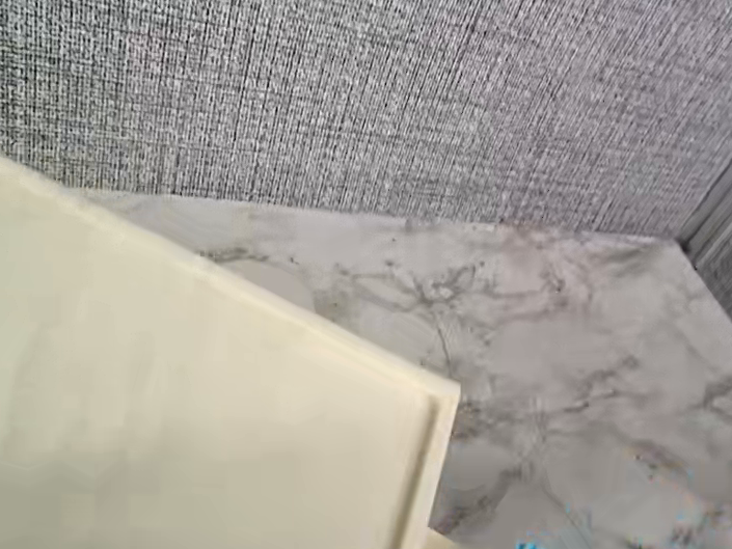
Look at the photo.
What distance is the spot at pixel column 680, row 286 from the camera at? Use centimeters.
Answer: approx. 76.7 cm
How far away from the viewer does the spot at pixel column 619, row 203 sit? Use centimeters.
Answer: approx. 78.9 cm
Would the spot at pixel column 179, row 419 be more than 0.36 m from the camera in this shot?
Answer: nope
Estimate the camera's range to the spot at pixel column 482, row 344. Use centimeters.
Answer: approx. 60.0 cm
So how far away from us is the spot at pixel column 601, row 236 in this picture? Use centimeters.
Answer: approx. 78.5 cm
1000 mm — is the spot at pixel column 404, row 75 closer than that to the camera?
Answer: yep
